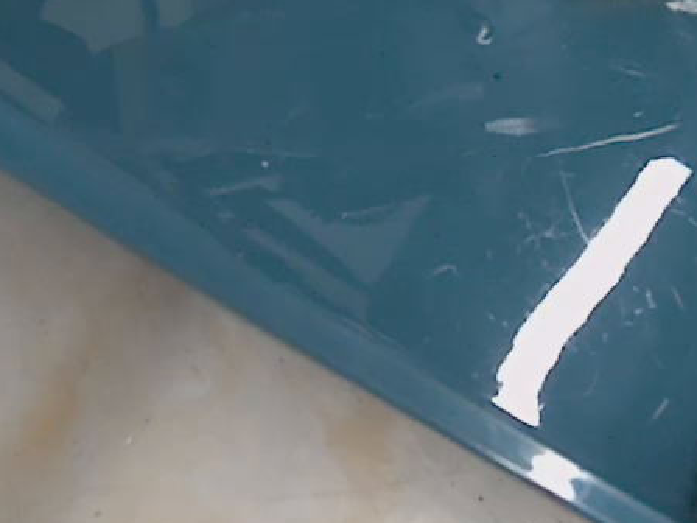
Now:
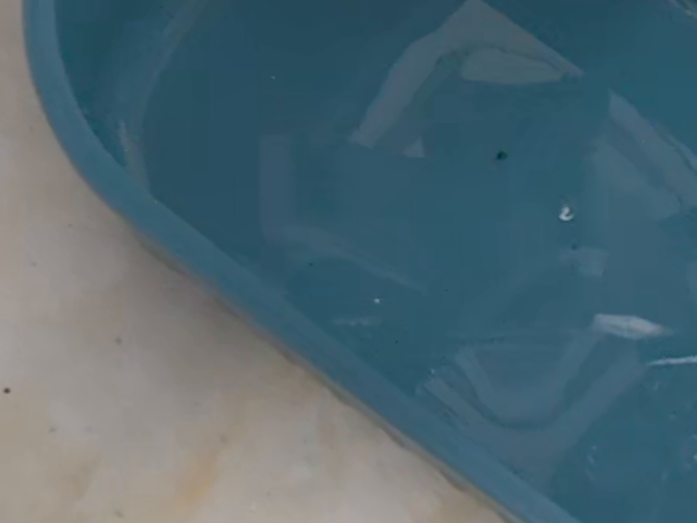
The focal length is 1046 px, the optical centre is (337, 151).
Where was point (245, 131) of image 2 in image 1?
out of view
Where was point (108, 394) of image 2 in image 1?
out of view
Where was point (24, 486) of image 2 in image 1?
out of view
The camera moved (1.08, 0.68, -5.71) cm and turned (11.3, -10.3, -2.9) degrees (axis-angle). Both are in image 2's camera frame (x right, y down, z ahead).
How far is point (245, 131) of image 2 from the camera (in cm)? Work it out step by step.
Match in image 1: out of view, so can't triangulate
Depth by eye ≈ 24.7 cm
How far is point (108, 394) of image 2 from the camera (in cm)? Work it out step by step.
Match in image 1: out of view, so can't triangulate
Depth by eye ≈ 22.7 cm
